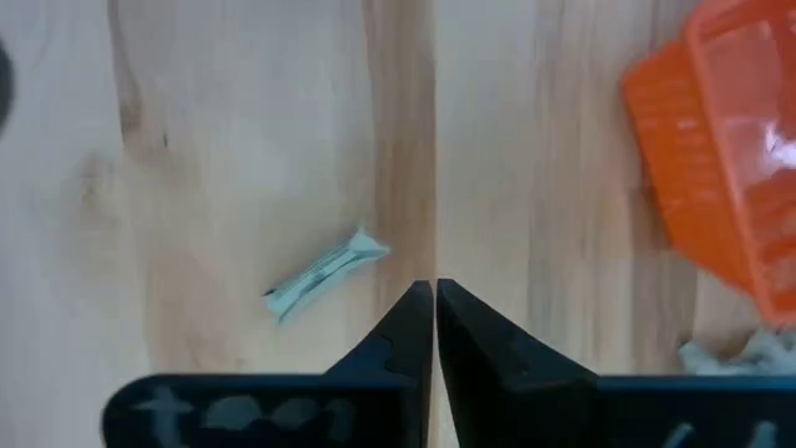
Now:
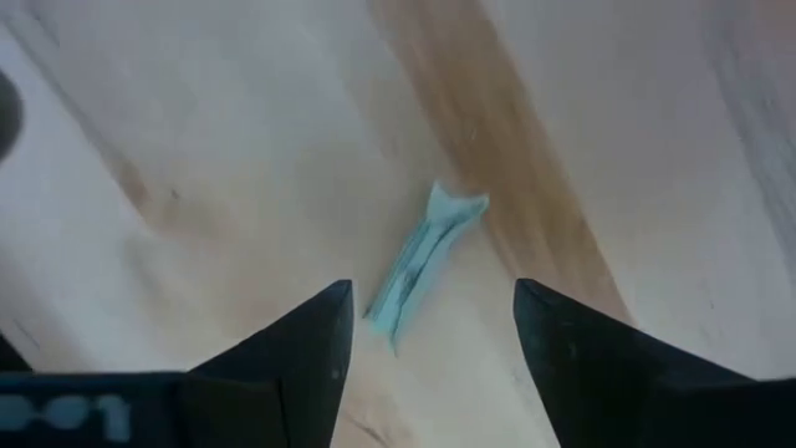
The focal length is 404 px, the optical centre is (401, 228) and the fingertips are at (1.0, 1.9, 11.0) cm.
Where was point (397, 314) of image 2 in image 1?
[295, 300]
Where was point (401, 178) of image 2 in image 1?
[342, 212]
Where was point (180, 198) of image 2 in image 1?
[167, 147]
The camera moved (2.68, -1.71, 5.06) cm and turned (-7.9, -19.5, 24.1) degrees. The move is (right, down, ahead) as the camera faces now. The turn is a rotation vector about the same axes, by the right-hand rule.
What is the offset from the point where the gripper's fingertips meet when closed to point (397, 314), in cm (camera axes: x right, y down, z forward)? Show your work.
Match in image 1: (295, 300)
Lens distortion: small
With the camera's turn undone = (295, 300) rotated by (7.9, 19.5, -24.1) degrees = (457, 251)
Disparity in y = 251 - 314 = -63 px
Pixels from centre = 251 - 228 = 23 px
Depth = (focal length × move down - pixels from centre × move ahead) / disparity = (404 × (-1.71) - 23 × 5.06) / (-63) = (-690.84 - 116.38) / (-63) = -807.22 / (-63) = 12.8 cm
Right of the camera = (x - centre x) × depth / focal length = (397 - 401) × 12.8 / 404 = -0.1 cm
Down from the camera = (y - centre y) × depth / focal length = (314 - 228) × 12.8 / 404 = 2.7 cm
Offset = (right, down, depth) - fingertips = (-0.1, 2.7, 12.8) - (1.0, 1.9, 11.0) = (-1.1, 0.8, 1.8) cm
Between the fingers? maybe
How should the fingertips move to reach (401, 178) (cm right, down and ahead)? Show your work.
Match in image 1: (342, 212)
Lens distortion: small
With the camera's turn undone = (342, 212) rotated by (7.9, 19.5, -24.1) degrees = (464, 153)
Disparity in x = 464 - 401 = 63 px
Pixels from centre = 464 - 401 = 63 px
Depth = (focal length × move right - pixels from centre × move ahead) / disparity = (404 × 2.68 - 63 × 5.06) / 63 = (1082.72 - 318.78) / 63 = 763.94 / 63 = 12.1 cm
Right of the camera = (x - centre x) × depth / focal length = (401 - 401) × 12.1 / 404 = 0.0 cm
Down from the camera = (y - centre y) × depth / focal length = (178 - 228) × 12.1 / 404 = -1.5 cm
Offset = (right, down, depth) - fingertips = (0.0, -1.5, 12.1) - (1.0, 1.9, 11.0) = (-1.0, -3.4, 1.1) cm
Between the fingers? no
